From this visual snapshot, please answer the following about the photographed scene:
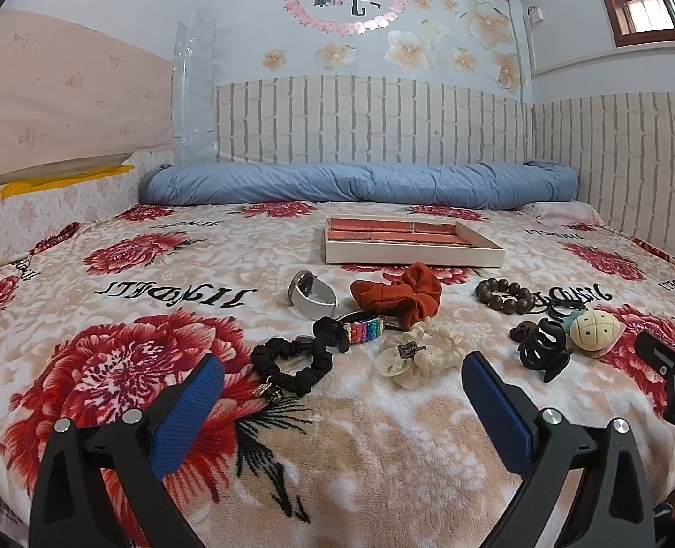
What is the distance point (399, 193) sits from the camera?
3.442ft

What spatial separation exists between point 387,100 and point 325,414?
1517mm

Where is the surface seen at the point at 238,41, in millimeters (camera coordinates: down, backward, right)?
(-1274, -1142, -545)

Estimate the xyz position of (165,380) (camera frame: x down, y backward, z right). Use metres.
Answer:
(0.084, -0.188, -0.135)

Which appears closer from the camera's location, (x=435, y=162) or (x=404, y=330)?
(x=404, y=330)

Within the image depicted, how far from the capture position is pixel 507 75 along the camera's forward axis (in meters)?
1.181

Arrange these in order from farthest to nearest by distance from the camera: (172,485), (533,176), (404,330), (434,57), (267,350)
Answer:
(434,57) > (533,176) > (404,330) > (267,350) > (172,485)

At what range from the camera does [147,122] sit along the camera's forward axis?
101.0cm

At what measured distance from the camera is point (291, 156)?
141.4cm

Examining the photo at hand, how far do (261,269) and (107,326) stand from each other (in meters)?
0.249

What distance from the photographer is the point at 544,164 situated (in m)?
1.098

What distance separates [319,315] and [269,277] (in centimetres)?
13.5

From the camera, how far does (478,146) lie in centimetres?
136.9

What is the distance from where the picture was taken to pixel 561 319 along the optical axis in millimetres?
282

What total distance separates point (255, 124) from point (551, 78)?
5.537 ft

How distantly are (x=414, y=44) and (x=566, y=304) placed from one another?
152.8 cm

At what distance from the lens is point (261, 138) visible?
1.371 m

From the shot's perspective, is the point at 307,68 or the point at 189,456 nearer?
the point at 189,456

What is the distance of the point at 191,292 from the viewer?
0.357 meters

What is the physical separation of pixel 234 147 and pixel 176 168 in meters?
0.379

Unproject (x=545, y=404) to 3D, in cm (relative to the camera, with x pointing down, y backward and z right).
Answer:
(10.0, -16.3, 15.9)

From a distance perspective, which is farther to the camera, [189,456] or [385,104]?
[385,104]

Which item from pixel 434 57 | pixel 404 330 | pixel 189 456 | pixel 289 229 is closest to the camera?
pixel 189 456
